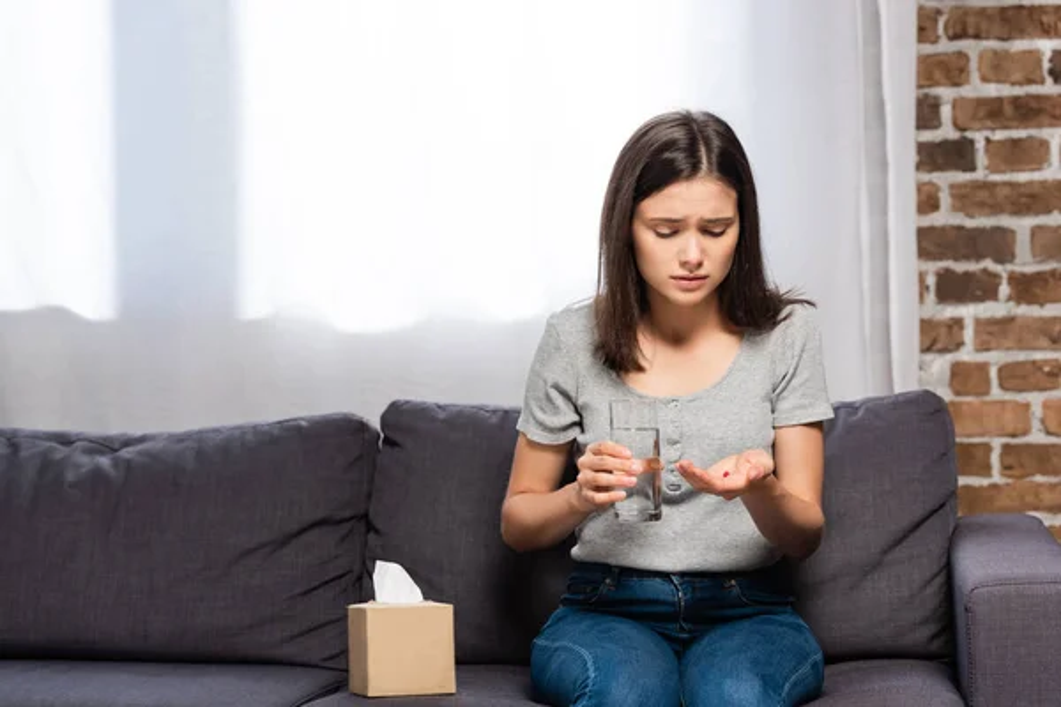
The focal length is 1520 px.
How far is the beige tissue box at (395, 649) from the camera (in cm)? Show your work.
Endpoints: (347, 649), (454, 649)
True size ≈ 14.6 cm
Size in pixels = 454 - 347 = 107 px
Depth = focal length · true size / size in pixels = 1520 · 14.6 / 107 = 207.4 cm
